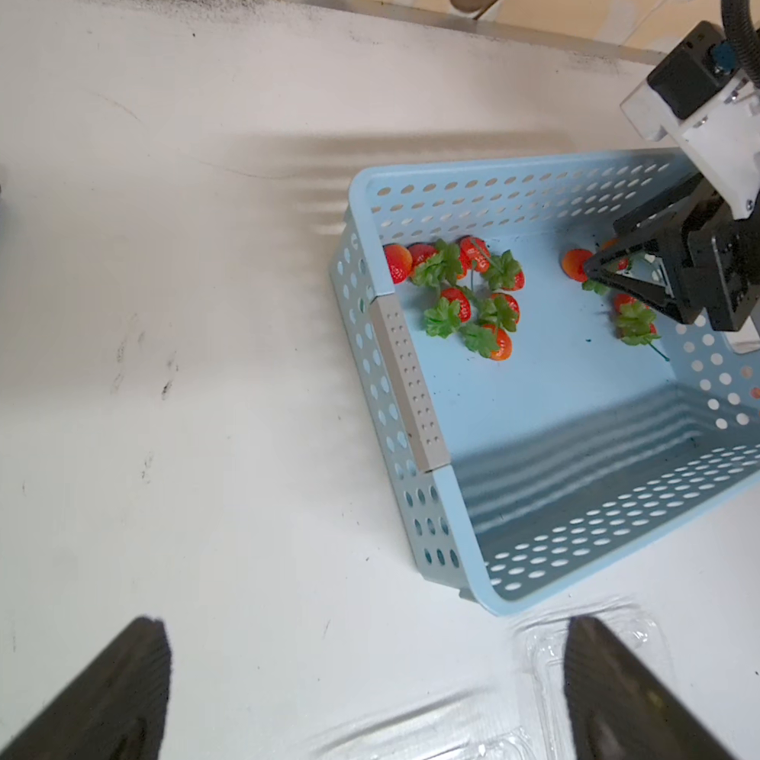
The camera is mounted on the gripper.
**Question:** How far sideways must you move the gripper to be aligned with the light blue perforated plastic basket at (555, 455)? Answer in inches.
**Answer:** 5.1 in to the right

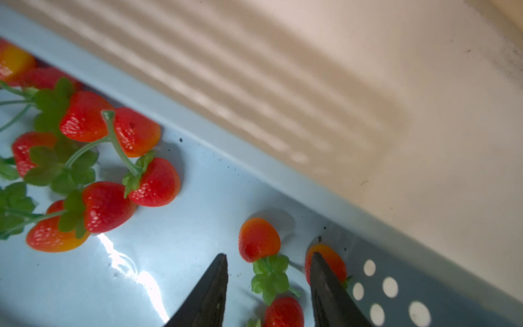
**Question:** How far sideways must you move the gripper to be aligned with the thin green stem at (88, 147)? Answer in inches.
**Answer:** 4.3 in to the left

